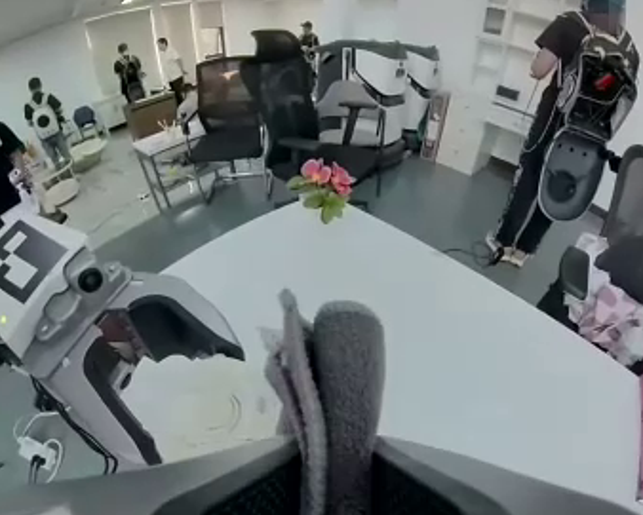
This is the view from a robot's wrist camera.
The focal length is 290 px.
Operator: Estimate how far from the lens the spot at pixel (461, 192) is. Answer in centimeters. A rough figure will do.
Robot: 235 centimeters
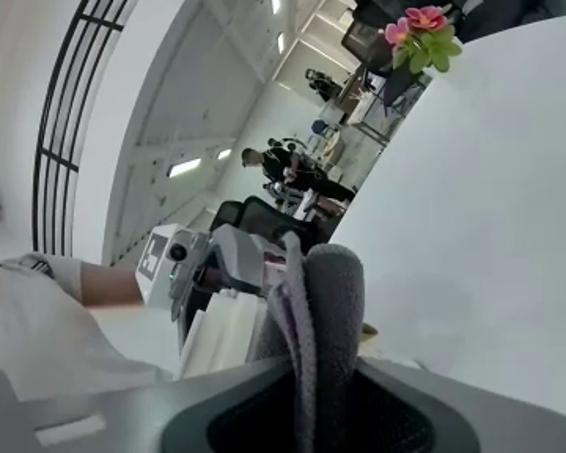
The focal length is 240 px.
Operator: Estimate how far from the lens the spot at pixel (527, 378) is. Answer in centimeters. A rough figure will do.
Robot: 8 centimeters
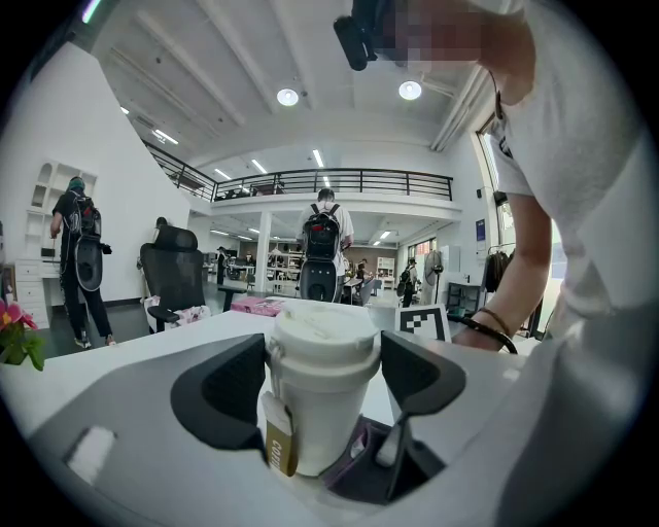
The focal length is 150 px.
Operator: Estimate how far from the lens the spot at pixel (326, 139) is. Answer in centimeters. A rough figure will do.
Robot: 409 centimeters
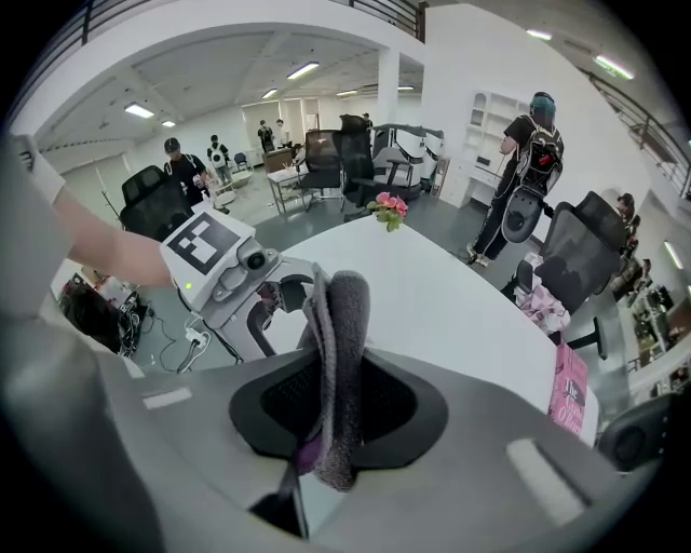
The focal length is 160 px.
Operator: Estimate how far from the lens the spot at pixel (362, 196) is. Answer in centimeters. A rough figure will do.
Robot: 140 centimeters
